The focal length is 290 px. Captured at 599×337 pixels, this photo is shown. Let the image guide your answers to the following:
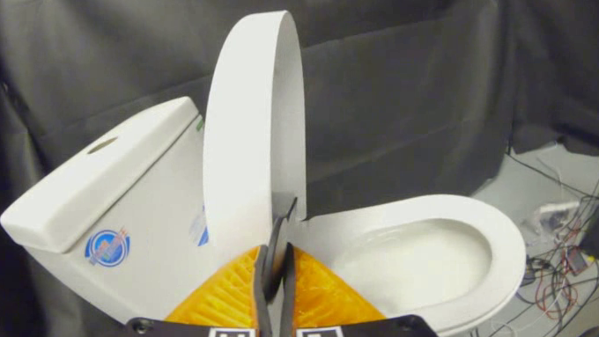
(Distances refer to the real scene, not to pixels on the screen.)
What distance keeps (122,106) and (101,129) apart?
0.080 metres

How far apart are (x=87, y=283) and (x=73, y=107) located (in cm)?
49.4

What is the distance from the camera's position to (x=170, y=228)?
0.307 metres

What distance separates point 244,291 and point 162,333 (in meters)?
0.043

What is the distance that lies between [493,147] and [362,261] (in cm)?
79.4

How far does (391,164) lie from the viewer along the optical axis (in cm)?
80.8

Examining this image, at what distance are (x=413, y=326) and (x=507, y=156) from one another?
1316 millimetres

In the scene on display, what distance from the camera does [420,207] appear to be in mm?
471

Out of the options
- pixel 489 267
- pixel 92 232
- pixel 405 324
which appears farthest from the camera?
pixel 489 267

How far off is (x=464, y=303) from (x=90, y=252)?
16.77 inches

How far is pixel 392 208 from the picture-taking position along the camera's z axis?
0.496 meters

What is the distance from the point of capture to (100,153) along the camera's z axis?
265 mm

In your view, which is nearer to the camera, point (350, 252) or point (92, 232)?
point (92, 232)

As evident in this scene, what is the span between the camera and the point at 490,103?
2.692 ft

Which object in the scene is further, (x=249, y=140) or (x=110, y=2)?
(x=110, y=2)

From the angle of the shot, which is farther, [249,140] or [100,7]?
[100,7]

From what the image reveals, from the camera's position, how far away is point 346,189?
804 millimetres

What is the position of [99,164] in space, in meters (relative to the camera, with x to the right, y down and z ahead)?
(-0.195, 0.001, 0.235)

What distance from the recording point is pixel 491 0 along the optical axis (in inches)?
25.85

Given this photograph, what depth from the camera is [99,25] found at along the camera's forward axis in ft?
1.401

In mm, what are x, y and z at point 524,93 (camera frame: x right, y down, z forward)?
(943, -314, 886)

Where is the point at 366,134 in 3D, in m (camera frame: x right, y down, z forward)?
(0.178, -0.100, 0.739)

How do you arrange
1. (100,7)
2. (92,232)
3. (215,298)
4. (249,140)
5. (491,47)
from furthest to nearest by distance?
(491,47) → (100,7) → (92,232) → (249,140) → (215,298)
